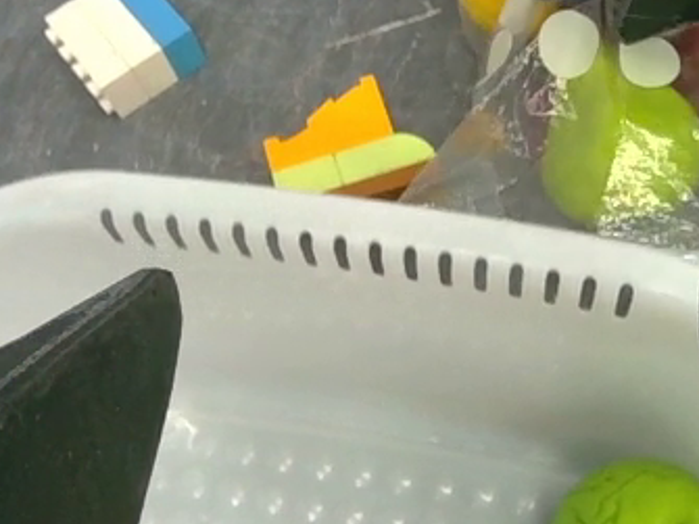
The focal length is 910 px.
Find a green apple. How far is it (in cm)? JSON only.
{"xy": [627, 143], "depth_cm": 38.4}
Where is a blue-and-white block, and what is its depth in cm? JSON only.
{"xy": [124, 38], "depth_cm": 48.7}
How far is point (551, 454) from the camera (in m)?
0.392
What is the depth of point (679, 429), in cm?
33.9
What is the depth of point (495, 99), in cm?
40.8
